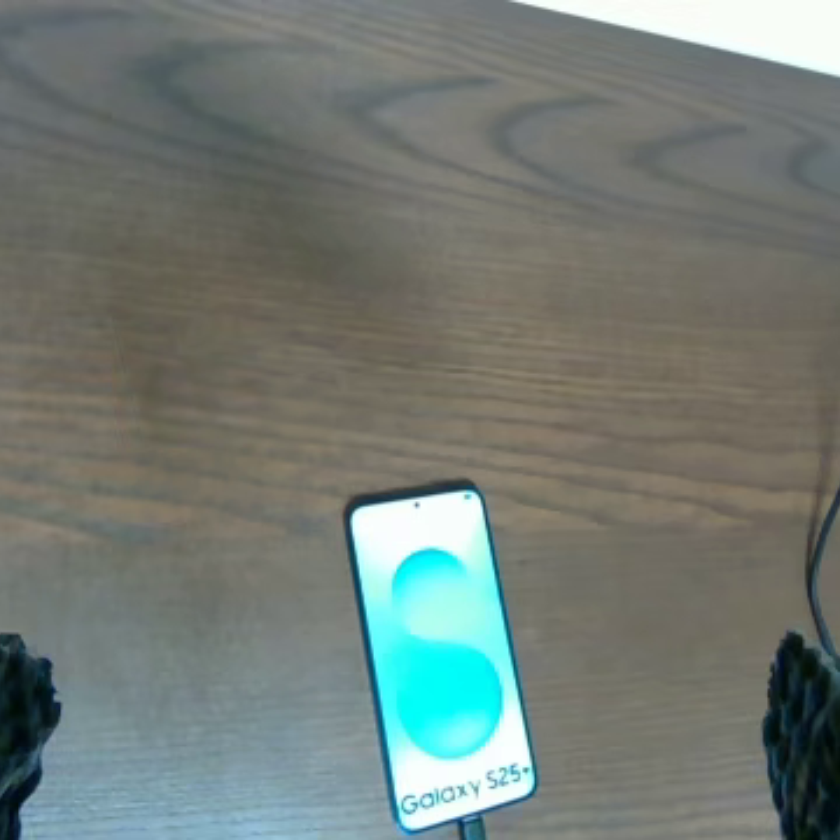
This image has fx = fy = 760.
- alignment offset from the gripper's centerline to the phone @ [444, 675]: 1 centimeter to the right, then 21 centimeters down.
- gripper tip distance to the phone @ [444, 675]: 29 centimeters.
